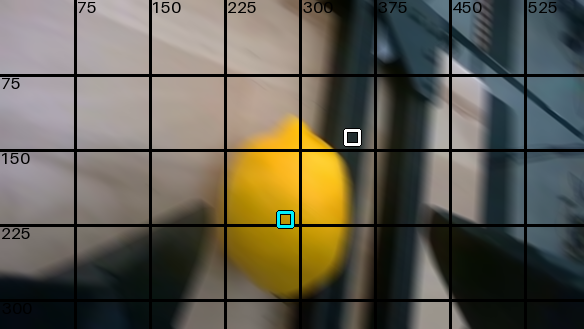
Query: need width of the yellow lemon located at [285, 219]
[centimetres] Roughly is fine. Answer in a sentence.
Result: To fit around the yellow lemon located at [285, 219], the fingers should spread 6 centimetres.
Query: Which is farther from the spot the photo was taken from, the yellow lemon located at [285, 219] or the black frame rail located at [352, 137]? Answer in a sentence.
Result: For the yellow lemon located at [285, 219] versus the black frame rail located at [352, 137], the deeper object is the black frame rail.
